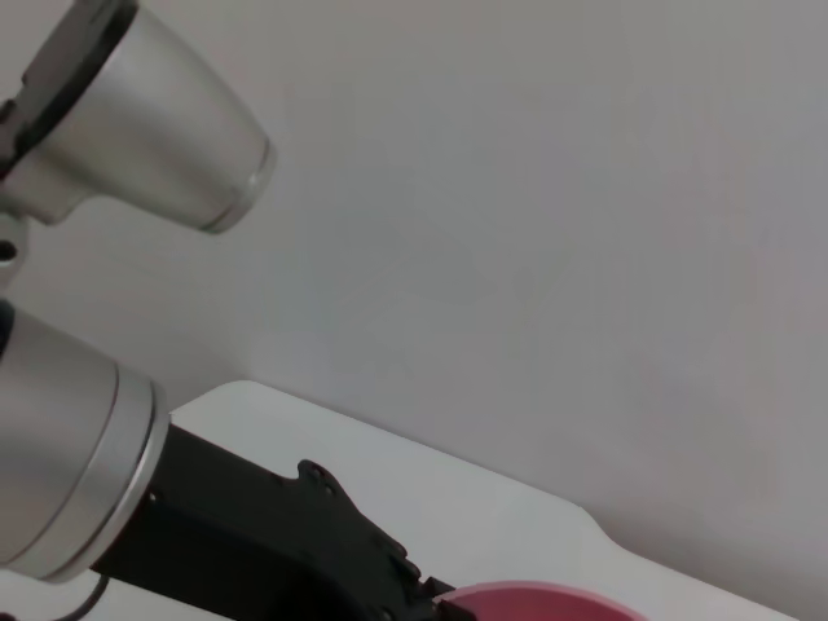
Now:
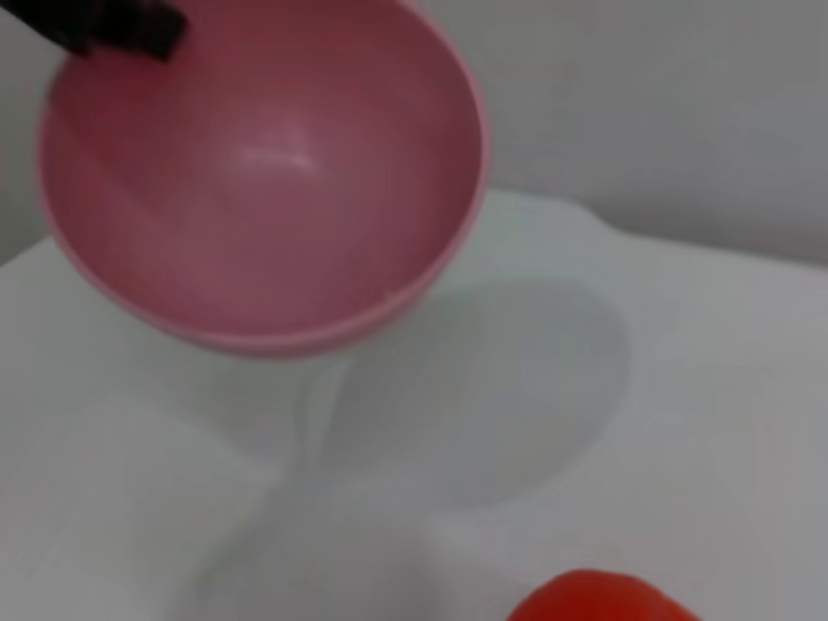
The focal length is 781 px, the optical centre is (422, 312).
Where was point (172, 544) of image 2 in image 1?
out of view
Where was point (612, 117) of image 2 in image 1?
[619, 457]
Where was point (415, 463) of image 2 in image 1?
out of view
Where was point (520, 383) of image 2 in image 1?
out of view
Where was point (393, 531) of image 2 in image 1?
out of view
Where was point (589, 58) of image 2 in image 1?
[603, 409]
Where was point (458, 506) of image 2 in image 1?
out of view
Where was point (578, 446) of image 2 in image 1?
out of view
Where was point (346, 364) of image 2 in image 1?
out of view
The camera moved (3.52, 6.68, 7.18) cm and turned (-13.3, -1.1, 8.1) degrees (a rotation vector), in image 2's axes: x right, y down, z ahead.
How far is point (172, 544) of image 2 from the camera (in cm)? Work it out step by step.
Same point in image 1: out of view, so can't triangulate
Depth by eye ≈ 34.8 cm
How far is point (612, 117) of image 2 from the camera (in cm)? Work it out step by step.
Same point in image 1: (619, 457)
Lens distortion: small
Corrected for the turn = (619, 457) rotated by (13.3, 1.1, -8.1) degrees = (638, 245)
Parallax in y = 245 − 117 = 128 px
Pixels from centre = 245 − 312 = -67 px
Depth = (focal length × move down − pixels from centre × move ahead) ÷ parallax = (781 × 6.68 − (-67) × 7.18) ÷ 128 = (5217.08 − (-481.06)) ÷ 128 = 5698.14 ÷ 128 = 44.5 cm
